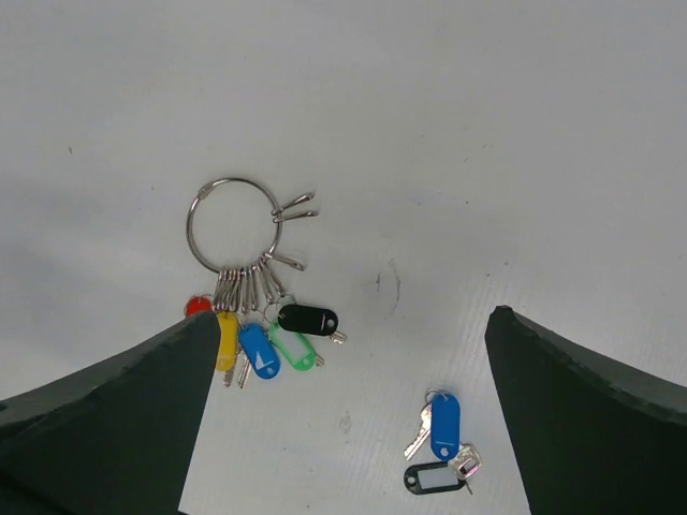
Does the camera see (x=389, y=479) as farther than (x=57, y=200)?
No

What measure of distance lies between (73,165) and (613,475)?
1.535 feet

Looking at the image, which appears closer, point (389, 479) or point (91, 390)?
point (91, 390)

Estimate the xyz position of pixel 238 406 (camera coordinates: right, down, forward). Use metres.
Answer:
(-0.087, 0.124, 0.386)

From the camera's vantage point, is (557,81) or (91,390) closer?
(91,390)

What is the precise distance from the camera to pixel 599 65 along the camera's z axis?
1.153 ft

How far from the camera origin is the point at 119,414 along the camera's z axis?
0.290 ft

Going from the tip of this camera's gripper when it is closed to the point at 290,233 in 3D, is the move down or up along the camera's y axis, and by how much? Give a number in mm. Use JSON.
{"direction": "up", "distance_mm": 39}

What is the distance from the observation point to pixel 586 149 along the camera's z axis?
0.350m

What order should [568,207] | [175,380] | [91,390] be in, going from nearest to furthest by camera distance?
[91,390] < [175,380] < [568,207]

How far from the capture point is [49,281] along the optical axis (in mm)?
421

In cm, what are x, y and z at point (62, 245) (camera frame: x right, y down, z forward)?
(-25.3, -1.1, 42.1)

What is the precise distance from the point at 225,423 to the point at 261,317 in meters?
0.094

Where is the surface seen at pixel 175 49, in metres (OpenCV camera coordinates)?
(-0.148, -0.184, 0.412)

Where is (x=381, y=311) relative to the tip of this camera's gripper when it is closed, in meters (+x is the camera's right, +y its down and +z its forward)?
(0.028, 0.024, 0.221)

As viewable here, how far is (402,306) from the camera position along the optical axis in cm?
36.8

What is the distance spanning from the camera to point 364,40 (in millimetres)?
384

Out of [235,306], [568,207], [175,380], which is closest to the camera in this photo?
[175,380]

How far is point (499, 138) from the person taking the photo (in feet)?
1.186

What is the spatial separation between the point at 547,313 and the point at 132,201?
36.0 cm

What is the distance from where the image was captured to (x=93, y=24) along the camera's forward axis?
42.7cm

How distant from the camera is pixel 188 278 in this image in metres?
0.399

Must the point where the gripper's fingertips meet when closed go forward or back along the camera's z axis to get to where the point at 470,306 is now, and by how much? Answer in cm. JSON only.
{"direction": "forward", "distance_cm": 21.0}

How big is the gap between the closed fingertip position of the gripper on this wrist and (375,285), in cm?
22.4

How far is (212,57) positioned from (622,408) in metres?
0.419

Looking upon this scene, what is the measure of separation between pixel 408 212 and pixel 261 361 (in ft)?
0.555

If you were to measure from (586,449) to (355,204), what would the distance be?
1.003 ft
